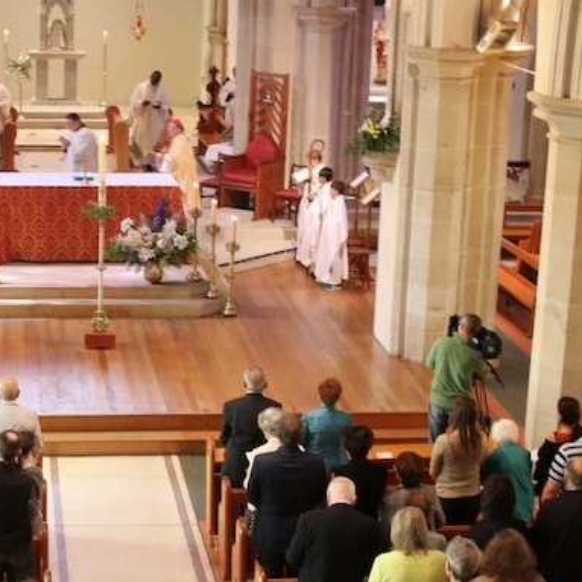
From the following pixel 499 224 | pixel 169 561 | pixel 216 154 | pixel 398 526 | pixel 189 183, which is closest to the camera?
pixel 398 526

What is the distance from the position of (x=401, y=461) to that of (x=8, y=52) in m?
22.8

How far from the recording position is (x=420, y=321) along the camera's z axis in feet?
52.4

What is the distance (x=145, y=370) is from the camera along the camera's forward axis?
15438mm

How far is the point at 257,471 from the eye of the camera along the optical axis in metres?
9.40

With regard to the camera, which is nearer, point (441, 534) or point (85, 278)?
point (441, 534)

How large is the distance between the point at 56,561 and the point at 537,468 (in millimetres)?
3336

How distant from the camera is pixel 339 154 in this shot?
78.1 feet

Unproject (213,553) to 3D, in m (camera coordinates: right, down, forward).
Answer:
(-0.53, 1.80, 11.81)

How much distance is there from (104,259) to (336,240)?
2.90 meters

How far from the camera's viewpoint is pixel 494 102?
15533 mm

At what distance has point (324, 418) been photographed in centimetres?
1028

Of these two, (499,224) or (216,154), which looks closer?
(499,224)

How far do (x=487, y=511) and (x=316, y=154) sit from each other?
11.4 m

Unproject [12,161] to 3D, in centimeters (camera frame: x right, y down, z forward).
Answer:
(-384, -179, 2393)

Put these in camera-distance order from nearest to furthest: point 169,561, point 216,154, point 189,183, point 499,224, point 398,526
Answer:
1. point 398,526
2. point 169,561
3. point 499,224
4. point 189,183
5. point 216,154

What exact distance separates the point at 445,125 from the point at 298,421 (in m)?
6.61

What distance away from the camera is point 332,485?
871 cm

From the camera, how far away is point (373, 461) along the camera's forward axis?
32.1 ft

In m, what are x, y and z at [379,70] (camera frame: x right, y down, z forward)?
(1.37, -3.45, 27.60)

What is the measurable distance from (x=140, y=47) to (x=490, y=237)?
716 inches

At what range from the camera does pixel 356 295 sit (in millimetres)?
18846

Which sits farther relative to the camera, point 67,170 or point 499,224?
point 67,170
